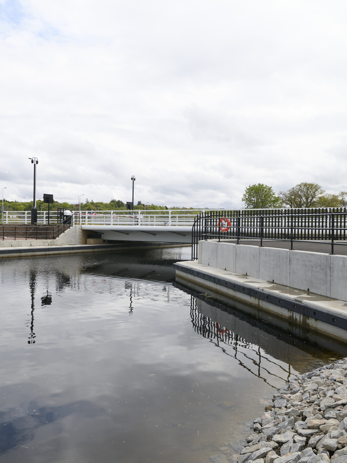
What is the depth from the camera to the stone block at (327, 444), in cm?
388.5
